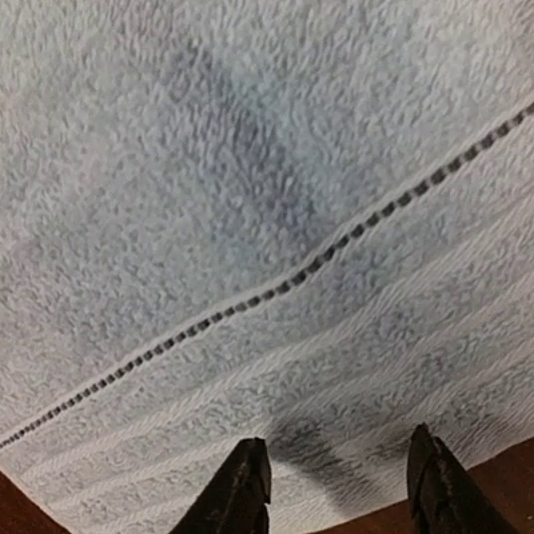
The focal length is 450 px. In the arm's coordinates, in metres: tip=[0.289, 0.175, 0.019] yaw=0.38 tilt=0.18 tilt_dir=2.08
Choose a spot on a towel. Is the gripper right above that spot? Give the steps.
Towel: pixel (318, 176)
Going straight down, the gripper lands at: (339, 448)
Offset right in the picture ≈ -0.003 m
Offset up in the picture ≈ 0.063 m
Picture right, in the arm's axes = (cos(yaw), sin(yaw)) = (cos(0.38), sin(0.38)) = (0.929, 0.371)
Picture up, in the arm's axes = (-sin(yaw), cos(yaw)) = (-0.371, 0.929)
Move = offset right × picture right + offset up × picture up = -0.003 × (0.929, 0.371) + 0.063 × (-0.371, 0.929) = (-0.026, 0.057) m
Target = tip + move = (0.289, 0.175) + (-0.026, 0.057) = (0.263, 0.232) m
Length of the move = √((-0.026)² + 0.057²) = 0.063 m
Lined up (within 0.02 m)? 0.063 ≥ 0.02, so no
